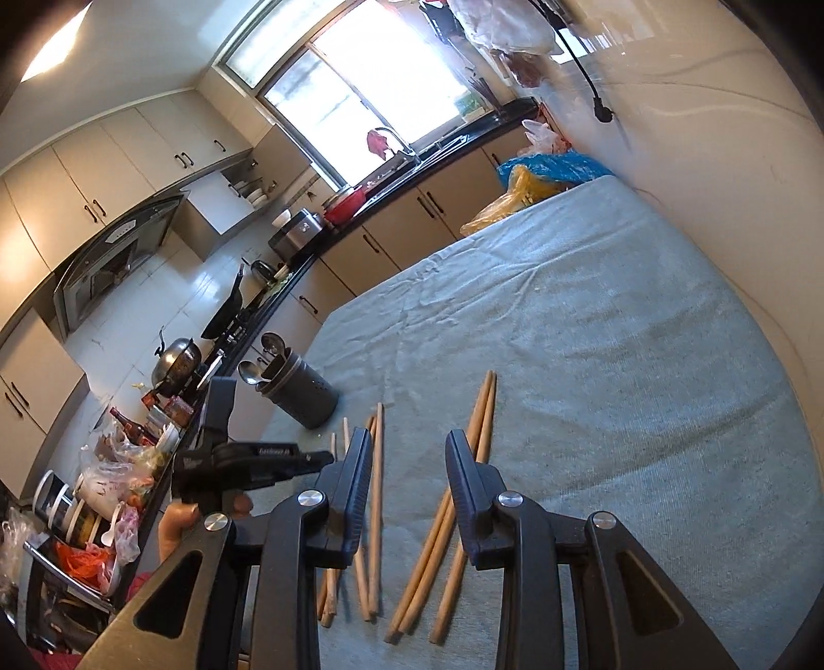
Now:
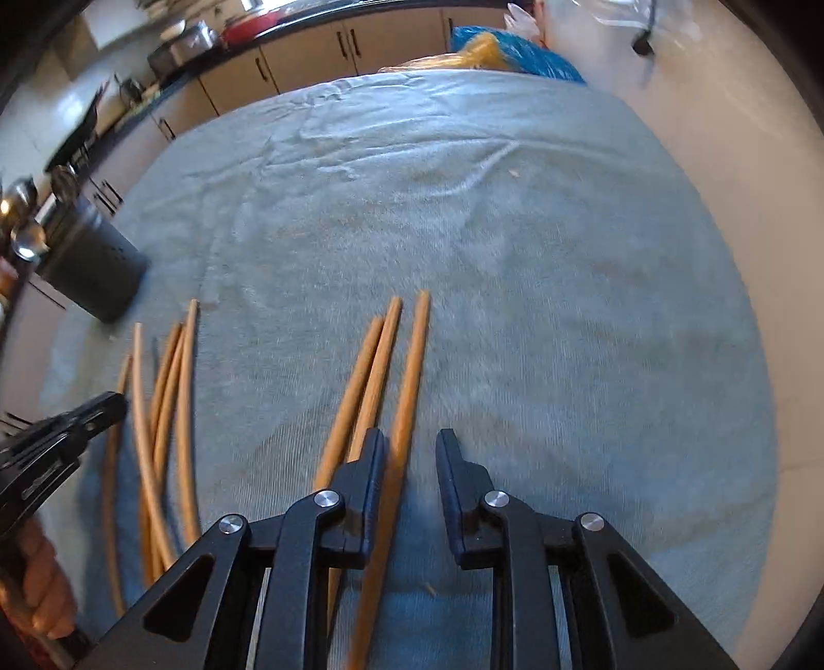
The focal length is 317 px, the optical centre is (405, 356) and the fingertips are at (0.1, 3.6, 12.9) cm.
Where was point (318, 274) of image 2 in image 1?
[447, 376]
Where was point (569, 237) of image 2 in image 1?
[570, 311]
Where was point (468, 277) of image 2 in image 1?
[516, 355]
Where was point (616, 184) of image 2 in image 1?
[601, 259]
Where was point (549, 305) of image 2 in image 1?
[557, 352]
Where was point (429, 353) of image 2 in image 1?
[499, 395]
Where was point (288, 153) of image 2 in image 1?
[417, 316]
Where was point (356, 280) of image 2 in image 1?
[465, 374]
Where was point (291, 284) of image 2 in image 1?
[433, 384]
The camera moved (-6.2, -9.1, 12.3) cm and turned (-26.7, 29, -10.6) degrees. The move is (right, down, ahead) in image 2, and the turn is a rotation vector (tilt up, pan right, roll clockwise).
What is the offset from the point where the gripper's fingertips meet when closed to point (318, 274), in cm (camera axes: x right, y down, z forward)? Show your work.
Same point in image 1: (447, 376)
Lens distortion: too large to triangulate
Depth by eye: about 16.4 cm
Right of the camera: about -4.7 cm
Down from the camera: about -4.4 cm
Offset = (right, down, depth) - fingertips = (-4.7, -4.4, 16.4) - (0.1, 3.6, 12.9) = (-4.8, -8.0, 3.5) cm
Between the fingers? no
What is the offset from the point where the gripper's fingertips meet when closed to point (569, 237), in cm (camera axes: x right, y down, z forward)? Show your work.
Same point in image 1: (570, 311)
Lens distortion: large, but it mostly cancels out here
Corrected for the turn = (570, 311) rotated by (26.7, -29, 10.6) degrees = (426, 173)
Parallax in x = 426 - 569 = -143 px
Pixels from centre = 426 - 405 = 21 px
Depth = (focal length * move right - pixels from centre * move ahead) / parallax = (317 * (-6.2) - 21 * 12.3) / (-143) = (-1965.4 - 258.3) / (-143) = -2223.7 / (-143) = 15.6 cm
Right of the camera: about 9.5 cm
Down from the camera: about -6.9 cm
Offset = (right, down, depth) - fingertips = (9.5, -6.9, 15.6) - (0.1, 3.6, 12.9) = (9.4, -10.5, 2.7) cm
Between the fingers? no
